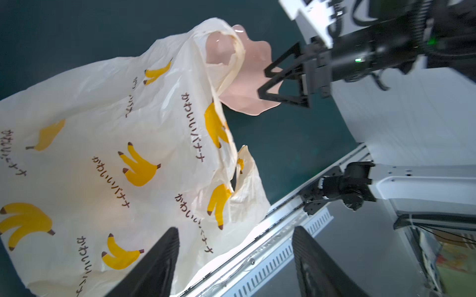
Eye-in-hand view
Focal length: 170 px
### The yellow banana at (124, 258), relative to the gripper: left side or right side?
left

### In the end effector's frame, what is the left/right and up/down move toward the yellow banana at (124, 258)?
14.9 cm to the left and 13.9 cm down

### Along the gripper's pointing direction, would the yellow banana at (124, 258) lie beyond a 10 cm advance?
nope

